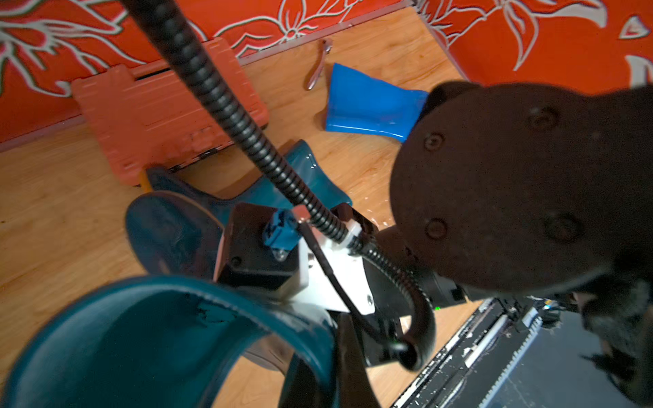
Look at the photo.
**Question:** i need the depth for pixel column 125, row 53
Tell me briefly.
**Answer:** Around 39.7cm.

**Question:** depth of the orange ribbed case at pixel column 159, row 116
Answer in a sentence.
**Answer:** The depth is 39.5cm.

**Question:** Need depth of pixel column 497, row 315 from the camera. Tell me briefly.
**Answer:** 50.7cm from the camera.

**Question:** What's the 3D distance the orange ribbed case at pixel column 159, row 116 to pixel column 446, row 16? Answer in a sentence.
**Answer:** My estimate is 82.6cm.

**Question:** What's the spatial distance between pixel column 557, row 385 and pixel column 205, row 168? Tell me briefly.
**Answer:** 85.9cm or so.

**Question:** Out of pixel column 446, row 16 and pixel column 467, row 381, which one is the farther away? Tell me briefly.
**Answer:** pixel column 446, row 16

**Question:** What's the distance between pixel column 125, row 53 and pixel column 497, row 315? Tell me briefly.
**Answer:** Looks like 87.9cm.

